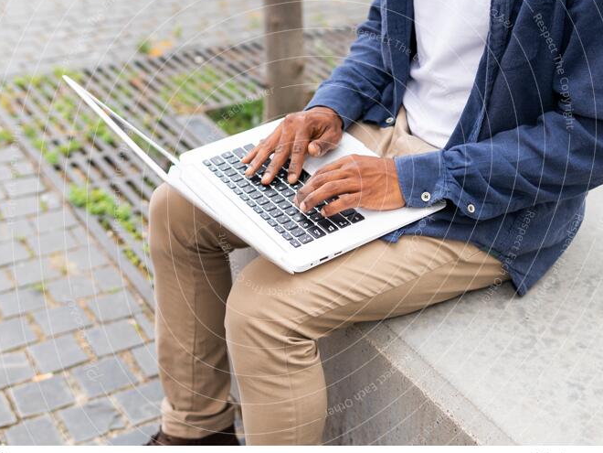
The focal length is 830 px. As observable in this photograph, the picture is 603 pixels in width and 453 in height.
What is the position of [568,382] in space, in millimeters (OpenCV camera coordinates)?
(578, 336, 1798)

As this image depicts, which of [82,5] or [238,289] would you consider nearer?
[238,289]

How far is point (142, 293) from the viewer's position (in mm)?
3047

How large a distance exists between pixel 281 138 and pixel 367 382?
63 cm

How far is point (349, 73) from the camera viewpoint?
229 centimetres

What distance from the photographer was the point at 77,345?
9.20 feet

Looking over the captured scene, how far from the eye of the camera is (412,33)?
217 centimetres

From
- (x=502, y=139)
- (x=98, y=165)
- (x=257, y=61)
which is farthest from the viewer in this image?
(x=257, y=61)

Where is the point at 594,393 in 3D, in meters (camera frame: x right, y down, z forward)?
(0.62, 0.35, 1.76)

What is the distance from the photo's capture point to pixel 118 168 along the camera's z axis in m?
3.79

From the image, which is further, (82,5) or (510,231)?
(82,5)

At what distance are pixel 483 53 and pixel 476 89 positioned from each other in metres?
0.08

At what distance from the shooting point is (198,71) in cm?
449

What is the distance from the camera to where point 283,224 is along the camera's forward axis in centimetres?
188

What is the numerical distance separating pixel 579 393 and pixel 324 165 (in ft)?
2.59

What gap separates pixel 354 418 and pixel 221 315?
1.48ft

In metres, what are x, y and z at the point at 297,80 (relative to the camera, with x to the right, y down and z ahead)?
(-0.02, -0.62, 3.55)

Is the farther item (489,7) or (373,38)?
(373,38)

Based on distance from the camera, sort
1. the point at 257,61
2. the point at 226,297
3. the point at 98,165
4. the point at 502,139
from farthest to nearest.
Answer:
the point at 257,61, the point at 98,165, the point at 226,297, the point at 502,139

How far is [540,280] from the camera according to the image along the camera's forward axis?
6.78 feet

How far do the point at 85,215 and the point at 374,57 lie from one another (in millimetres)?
1642

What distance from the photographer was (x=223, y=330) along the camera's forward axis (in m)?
2.28

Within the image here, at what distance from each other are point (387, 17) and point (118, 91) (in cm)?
248
